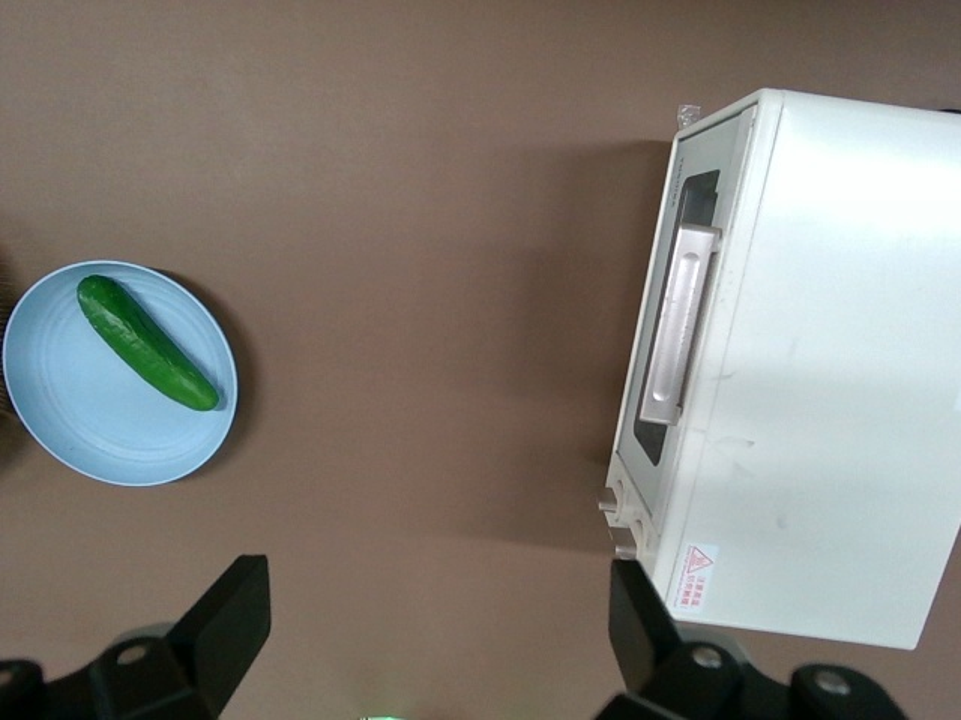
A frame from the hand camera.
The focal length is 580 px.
### left/right + up/down from the gripper's centerline to the silver handle at (695, 240)
right by 14.1 centimeters / up by 10.2 centimeters

### The silver handle at (695, 240): how far in front of the fingers, along the direction the hand points?
about 22.6 centimeters

